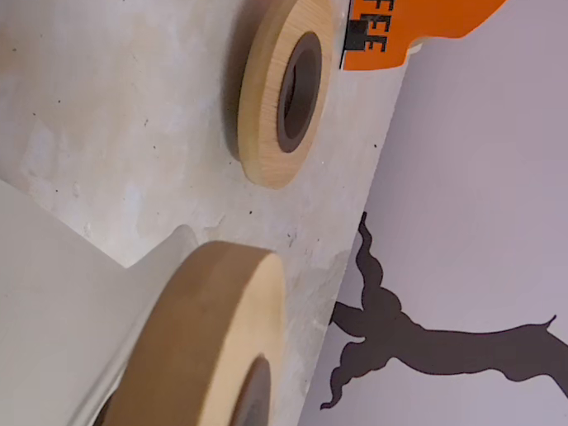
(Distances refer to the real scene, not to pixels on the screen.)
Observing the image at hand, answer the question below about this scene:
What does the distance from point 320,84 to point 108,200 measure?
17.3cm

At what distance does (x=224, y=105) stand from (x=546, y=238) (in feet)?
1.836

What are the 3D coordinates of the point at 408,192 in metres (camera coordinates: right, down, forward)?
(0.147, -0.021, 0.796)

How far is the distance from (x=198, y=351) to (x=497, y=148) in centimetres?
74.9

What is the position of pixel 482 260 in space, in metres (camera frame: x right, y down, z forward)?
(0.225, 0.058, 0.764)

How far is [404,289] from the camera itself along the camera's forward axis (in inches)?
30.82

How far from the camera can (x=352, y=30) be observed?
1.536ft

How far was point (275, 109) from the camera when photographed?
29.8 cm

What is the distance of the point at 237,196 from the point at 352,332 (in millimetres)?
486

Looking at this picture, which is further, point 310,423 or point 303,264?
point 310,423

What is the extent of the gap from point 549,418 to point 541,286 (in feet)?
0.460

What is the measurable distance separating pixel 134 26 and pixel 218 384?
16.8cm

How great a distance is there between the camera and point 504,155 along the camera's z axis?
2.538ft

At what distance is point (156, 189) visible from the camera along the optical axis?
0.255 meters

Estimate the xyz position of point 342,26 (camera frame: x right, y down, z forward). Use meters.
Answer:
(0.036, -0.129, 0.458)

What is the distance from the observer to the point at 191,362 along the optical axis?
0.074m

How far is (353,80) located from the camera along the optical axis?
0.530 meters

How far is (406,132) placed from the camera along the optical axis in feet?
2.636

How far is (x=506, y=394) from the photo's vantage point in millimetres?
739
